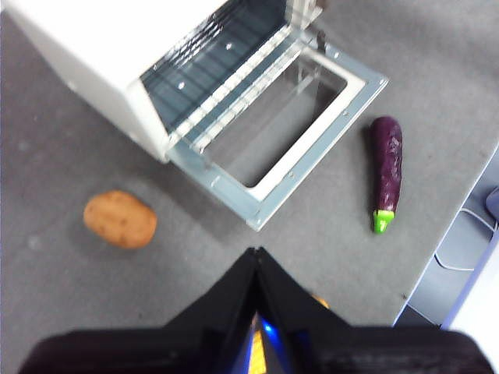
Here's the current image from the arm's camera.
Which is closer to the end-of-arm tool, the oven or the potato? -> the oven
